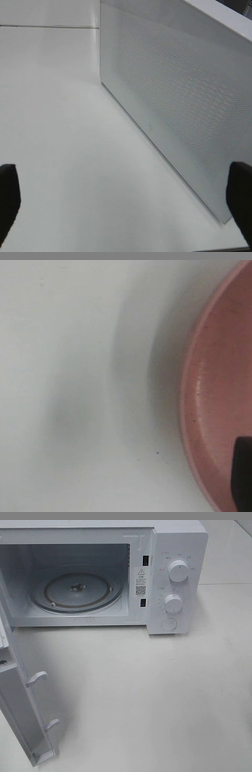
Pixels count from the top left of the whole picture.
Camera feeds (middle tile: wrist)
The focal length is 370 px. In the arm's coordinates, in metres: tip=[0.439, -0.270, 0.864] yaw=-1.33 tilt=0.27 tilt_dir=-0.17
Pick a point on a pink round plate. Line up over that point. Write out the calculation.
Pink round plate: at (238, 377)
Going straight down, the gripper lands at: (67, 402)
Offset right in the picture ≈ 0.106 m
Offset up in the picture ≈ 0.015 m
Picture right, in the arm's axes = (cos(yaw), sin(yaw)) = (cos(-1.33), sin(-1.33)) = (0.238, -0.971)
Picture up, in the arm's axes = (-sin(yaw), cos(yaw)) = (0.971, 0.238)
Move = offset right × picture right + offset up × picture up = 0.106 × (0.238, -0.971) + 0.015 × (0.971, 0.238) = (0.040, -0.099) m
Goal = tip + move = (0.439, -0.270) + (0.040, -0.099) = (0.479, -0.369) m
Length of the move = √(0.040² + (-0.099)²) = 0.107 m
Already lined up (within 0.02 m)? 0.107 ≥ 0.02, so no
